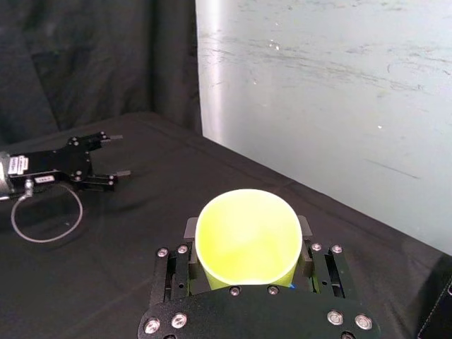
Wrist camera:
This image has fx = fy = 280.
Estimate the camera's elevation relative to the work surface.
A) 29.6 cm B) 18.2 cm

A)

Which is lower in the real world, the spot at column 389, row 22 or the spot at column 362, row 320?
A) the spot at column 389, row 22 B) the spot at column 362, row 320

B)

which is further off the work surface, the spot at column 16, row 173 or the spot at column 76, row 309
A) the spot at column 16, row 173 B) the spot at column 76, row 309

A)

